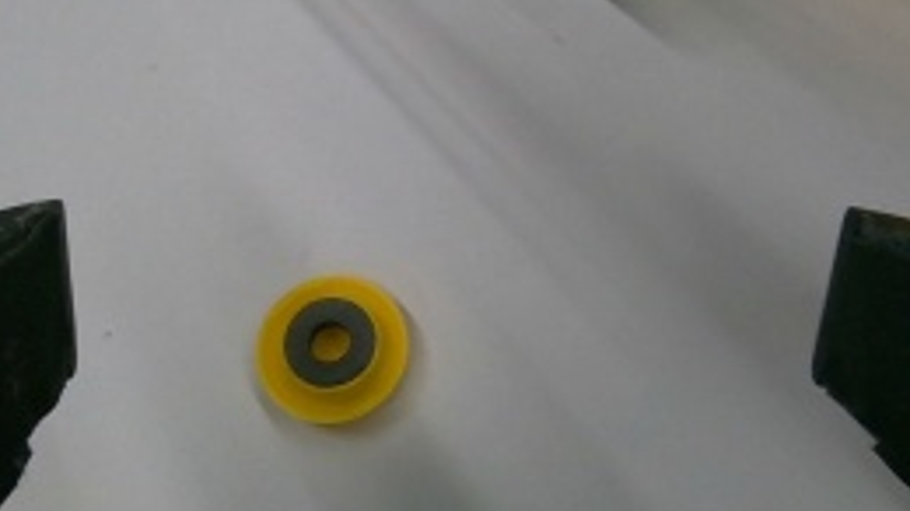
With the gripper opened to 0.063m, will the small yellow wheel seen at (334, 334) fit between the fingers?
Yes
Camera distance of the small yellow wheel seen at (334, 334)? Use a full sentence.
Relative to the camera, the small yellow wheel seen at (334, 334) sits at a depth of 0.151m.
